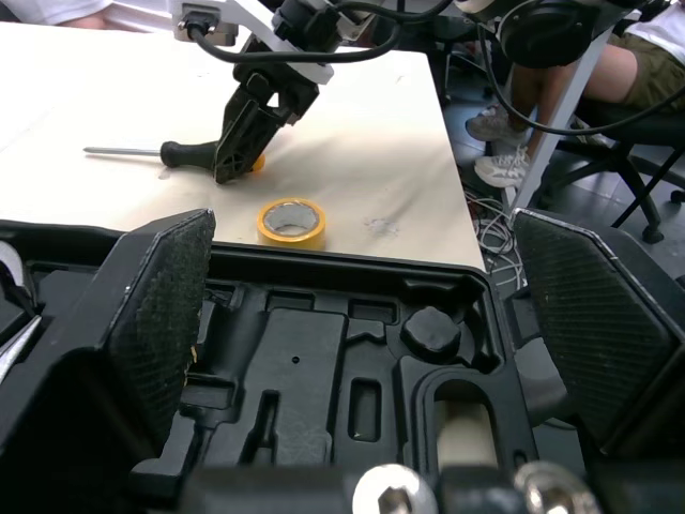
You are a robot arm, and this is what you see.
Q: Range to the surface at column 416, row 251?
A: approx. 11.9 inches
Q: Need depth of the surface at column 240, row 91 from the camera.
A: approx. 11.9 inches
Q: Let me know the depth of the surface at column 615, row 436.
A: approx. 2.6 inches
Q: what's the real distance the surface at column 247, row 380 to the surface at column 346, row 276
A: approx. 3.1 inches
